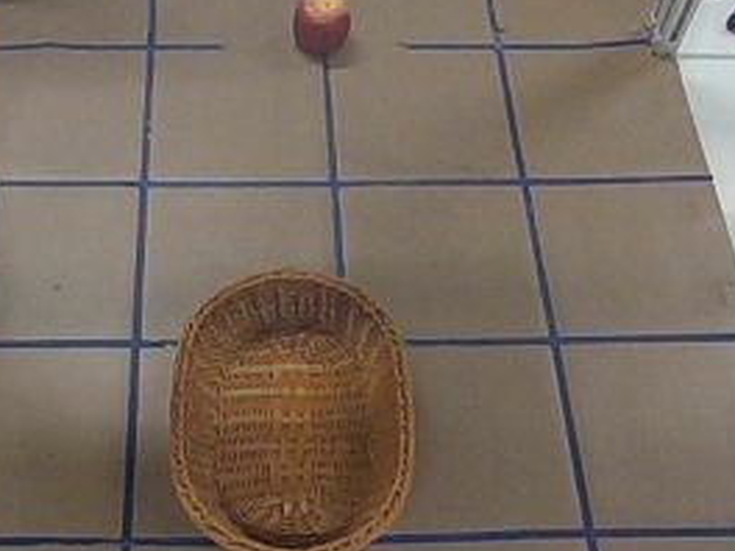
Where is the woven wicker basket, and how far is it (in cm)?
(293, 427), 110.6 cm
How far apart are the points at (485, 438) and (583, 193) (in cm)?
38.1
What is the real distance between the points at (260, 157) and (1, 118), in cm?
34.7
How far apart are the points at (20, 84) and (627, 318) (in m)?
0.838
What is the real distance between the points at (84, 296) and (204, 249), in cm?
15.8
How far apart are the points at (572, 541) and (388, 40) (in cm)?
75.5
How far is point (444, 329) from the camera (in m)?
1.192
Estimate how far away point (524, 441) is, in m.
1.118
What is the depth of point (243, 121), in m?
1.356
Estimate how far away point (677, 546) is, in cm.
105.4
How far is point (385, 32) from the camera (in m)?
1.437
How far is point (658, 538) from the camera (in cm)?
105.9
